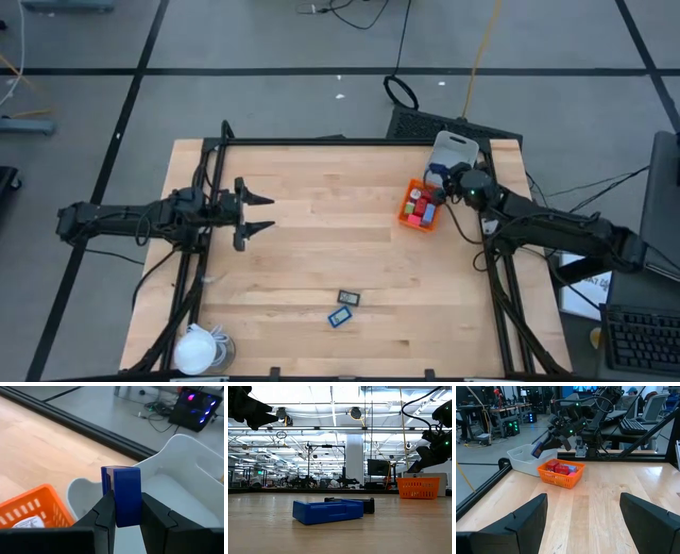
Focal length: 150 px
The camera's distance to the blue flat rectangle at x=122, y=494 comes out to 8.6 centimetres.
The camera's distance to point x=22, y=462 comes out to 25.3 centimetres.
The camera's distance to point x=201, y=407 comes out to 184.1 centimetres.
